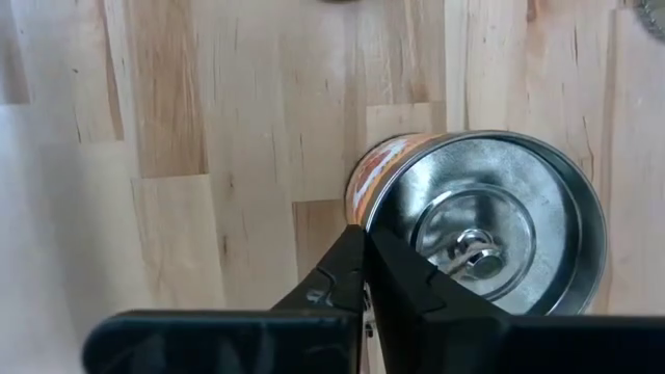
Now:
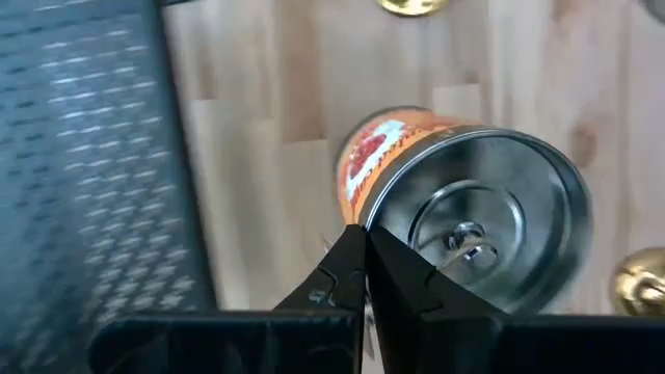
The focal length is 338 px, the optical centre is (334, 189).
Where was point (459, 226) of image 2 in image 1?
moved
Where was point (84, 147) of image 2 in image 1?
out of view
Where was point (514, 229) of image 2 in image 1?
moved
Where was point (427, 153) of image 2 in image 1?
moved
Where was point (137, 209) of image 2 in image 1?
out of view
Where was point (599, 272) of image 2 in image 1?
hidden
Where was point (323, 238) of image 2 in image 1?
hidden
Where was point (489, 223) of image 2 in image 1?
moved
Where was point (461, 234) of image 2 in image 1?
moved
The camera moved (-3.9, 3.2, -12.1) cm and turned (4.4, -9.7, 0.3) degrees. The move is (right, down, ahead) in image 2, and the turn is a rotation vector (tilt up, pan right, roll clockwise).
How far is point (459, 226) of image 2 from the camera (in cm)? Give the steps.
Match in image 1: it moved, so can't triangulate
Depth by eye ≈ 12.1 cm
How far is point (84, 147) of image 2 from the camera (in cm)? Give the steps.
Match in image 1: out of view, so can't triangulate
Depth by eye ≈ 31.1 cm
